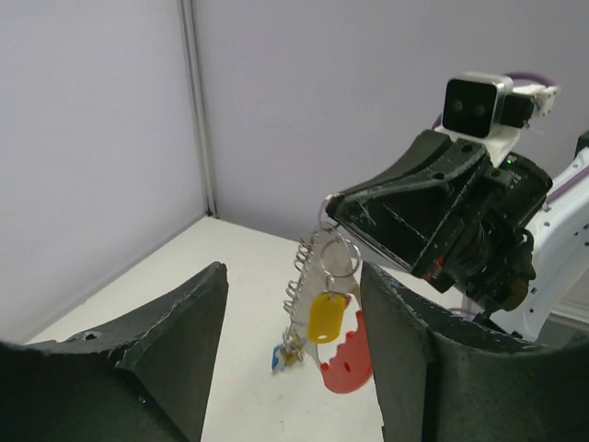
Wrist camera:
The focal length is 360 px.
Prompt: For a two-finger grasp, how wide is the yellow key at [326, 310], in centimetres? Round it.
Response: 2 centimetres.

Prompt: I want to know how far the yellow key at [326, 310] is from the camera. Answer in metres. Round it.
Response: 0.21 metres.

